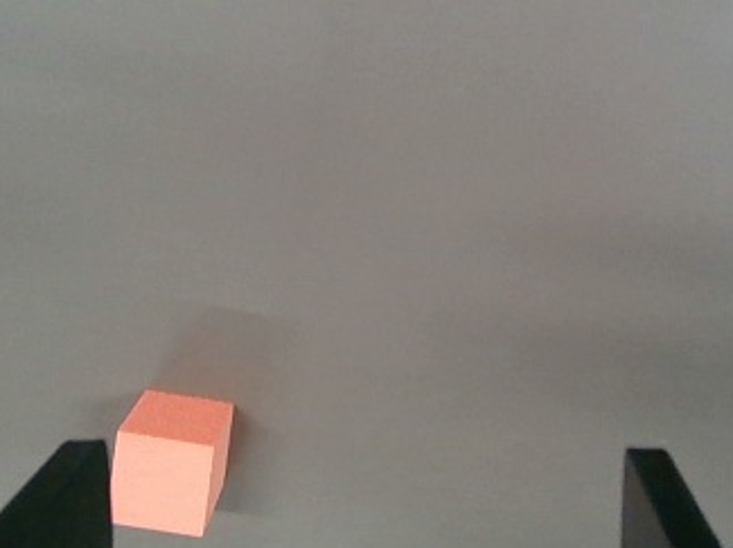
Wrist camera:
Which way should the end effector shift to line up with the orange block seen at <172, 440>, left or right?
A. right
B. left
B

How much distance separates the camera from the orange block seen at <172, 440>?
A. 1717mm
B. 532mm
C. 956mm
B

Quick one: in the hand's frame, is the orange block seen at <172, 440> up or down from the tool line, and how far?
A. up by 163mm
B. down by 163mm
B

